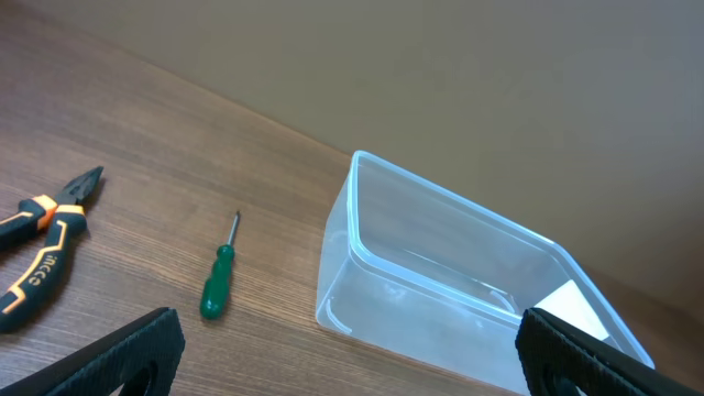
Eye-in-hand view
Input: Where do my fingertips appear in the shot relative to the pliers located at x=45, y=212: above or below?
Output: below
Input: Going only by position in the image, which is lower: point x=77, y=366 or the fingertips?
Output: point x=77, y=366
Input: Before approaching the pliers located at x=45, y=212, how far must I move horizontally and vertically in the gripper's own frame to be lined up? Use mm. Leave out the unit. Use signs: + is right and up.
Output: -221, -48
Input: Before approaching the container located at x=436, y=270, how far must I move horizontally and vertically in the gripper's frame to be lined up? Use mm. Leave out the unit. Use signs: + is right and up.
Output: 102, -203
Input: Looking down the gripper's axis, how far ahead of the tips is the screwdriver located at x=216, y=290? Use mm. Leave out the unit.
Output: 141
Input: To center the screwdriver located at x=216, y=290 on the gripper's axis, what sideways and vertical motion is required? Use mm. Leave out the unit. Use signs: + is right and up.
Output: -104, -109
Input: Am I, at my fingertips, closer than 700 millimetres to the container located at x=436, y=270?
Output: yes
